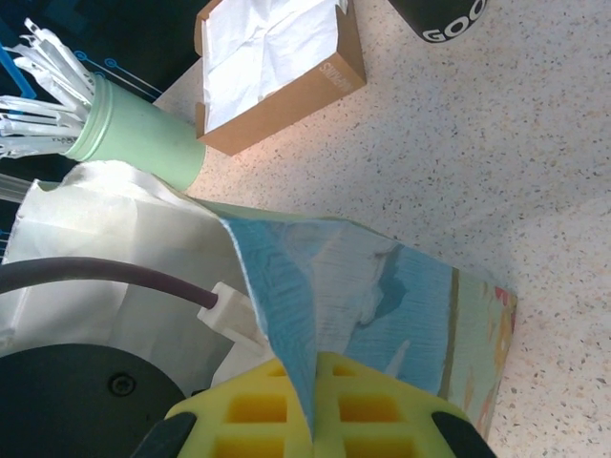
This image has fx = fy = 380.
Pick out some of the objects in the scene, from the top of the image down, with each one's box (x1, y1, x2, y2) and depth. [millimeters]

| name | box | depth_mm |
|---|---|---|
| brown cardboard box | [195, 0, 366, 156] | 368 |
| white napkin | [202, 0, 348, 132] | 442 |
| green cup | [65, 75, 205, 191] | 440 |

